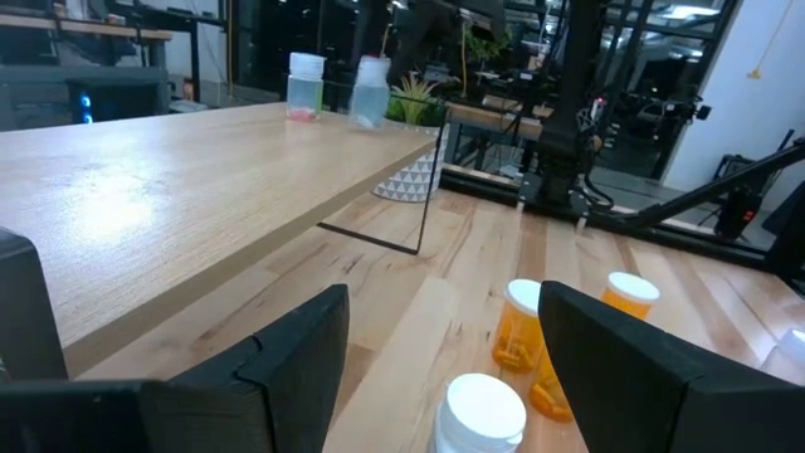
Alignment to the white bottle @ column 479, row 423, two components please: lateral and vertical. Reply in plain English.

The gripper is lined up with the white bottle @ column 479, row 423 once it moves 2.3 centimeters to the right and 8.8 centimeters down.

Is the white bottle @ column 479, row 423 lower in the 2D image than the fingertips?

Yes.

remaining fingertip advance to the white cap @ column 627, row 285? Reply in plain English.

Ignoring sideways offset, the white cap @ column 627, row 285 is ahead of the fingertips along the tool axis by 24.1 centimeters.

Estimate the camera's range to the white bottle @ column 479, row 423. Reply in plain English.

The white bottle @ column 479, row 423 is at a depth of 18.2 centimeters.

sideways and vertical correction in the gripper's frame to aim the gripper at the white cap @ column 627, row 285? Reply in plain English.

The alignment correction needed for the white cap @ column 627, row 285 in the gripper's own frame is 19.4 centimeters to the right and 11.9 centimeters down.

